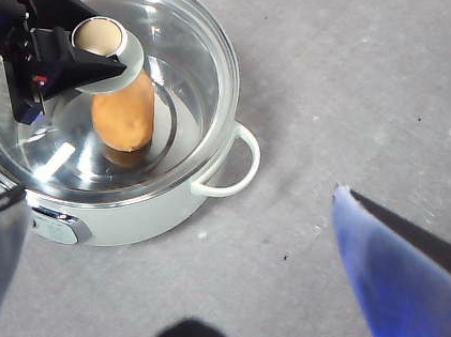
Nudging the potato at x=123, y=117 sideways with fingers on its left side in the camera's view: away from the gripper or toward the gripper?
toward the gripper
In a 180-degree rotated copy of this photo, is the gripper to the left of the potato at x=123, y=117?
yes
